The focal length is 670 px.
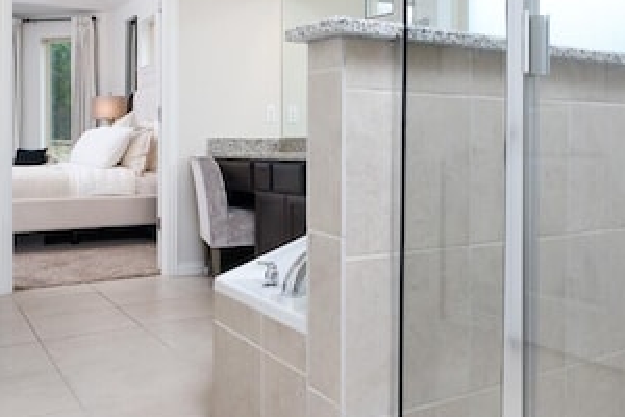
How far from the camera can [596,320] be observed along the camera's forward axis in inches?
49.4

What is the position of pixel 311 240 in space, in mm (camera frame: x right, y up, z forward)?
(0, -61, 1347)

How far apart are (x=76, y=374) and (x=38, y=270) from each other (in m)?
2.19

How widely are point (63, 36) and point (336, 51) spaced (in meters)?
7.68

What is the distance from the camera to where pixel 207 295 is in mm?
3674

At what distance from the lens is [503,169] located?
1.12 meters

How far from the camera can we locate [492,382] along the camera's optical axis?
1.17m

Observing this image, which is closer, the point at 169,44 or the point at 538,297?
the point at 538,297

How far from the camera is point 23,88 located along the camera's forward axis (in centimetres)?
817

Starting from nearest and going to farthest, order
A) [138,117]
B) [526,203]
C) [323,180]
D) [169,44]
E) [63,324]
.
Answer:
[526,203] → [323,180] → [63,324] → [169,44] → [138,117]

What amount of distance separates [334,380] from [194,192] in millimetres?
3011

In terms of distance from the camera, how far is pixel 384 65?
126 centimetres

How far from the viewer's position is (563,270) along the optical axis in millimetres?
1163

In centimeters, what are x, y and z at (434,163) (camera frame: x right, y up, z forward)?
(23, 9, 125)

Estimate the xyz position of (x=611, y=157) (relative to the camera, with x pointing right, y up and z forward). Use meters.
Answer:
(0.57, 0.10, 1.25)

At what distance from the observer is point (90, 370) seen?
2460 mm

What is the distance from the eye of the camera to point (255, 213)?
12.2ft

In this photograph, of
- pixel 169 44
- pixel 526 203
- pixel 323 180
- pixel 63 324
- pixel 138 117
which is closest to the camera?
pixel 526 203

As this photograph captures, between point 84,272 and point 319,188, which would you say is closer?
point 319,188

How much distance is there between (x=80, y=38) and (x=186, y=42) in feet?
14.2

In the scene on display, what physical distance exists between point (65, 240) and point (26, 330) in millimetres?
2754

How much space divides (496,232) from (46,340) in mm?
2247

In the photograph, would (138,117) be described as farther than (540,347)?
Yes
